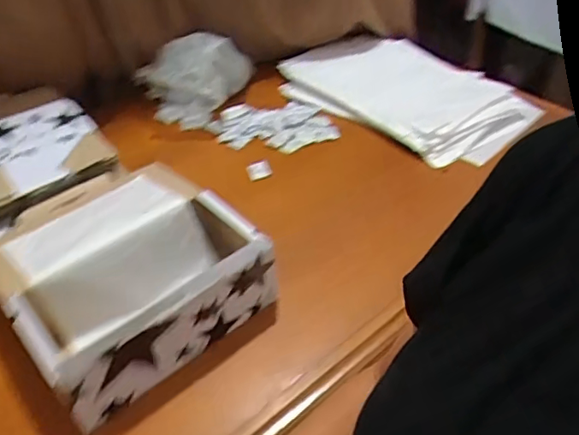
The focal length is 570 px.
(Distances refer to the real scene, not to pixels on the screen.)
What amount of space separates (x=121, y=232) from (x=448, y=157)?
0.560 meters

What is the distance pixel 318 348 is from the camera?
2.324ft

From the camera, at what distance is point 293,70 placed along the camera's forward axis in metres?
1.215

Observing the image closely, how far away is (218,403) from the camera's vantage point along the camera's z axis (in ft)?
2.163

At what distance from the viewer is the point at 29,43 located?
1.013 m

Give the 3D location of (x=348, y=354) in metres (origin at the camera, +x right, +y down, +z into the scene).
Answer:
(0.073, 0.168, 0.701)

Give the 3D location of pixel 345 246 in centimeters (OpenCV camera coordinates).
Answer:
(8.4, 4.3, 84.8)

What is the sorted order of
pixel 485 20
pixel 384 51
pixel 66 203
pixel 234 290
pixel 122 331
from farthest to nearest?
pixel 485 20 > pixel 384 51 > pixel 66 203 > pixel 234 290 > pixel 122 331

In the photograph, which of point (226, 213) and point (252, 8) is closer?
point (226, 213)

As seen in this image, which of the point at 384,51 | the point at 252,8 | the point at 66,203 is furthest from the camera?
the point at 384,51

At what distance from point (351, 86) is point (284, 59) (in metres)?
0.174

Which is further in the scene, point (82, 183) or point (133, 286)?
point (82, 183)

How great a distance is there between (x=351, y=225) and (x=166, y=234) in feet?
0.948

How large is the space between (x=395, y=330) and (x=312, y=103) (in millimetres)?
562

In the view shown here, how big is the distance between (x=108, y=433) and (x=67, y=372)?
10.1 centimetres

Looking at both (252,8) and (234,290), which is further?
(252,8)

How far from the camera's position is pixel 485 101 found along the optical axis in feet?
3.502

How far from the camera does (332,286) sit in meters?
0.786

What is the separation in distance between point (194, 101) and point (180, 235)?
0.422 m

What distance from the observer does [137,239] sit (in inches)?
29.36

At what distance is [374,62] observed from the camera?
121.4 centimetres

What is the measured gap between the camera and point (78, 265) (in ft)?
2.342

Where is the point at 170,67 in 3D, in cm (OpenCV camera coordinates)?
(-21.3, -26.9, 101.7)
